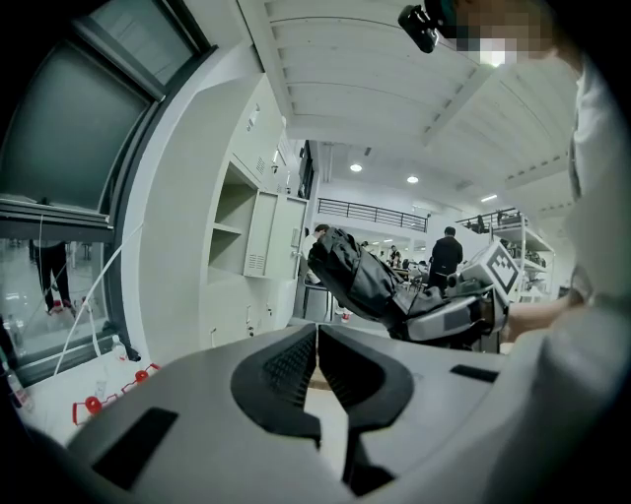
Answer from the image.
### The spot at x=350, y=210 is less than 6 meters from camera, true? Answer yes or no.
Yes

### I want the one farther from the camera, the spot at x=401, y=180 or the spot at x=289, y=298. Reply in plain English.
The spot at x=401, y=180 sits farther back.

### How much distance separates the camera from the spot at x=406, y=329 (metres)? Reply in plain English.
The depth is 0.14 meters.

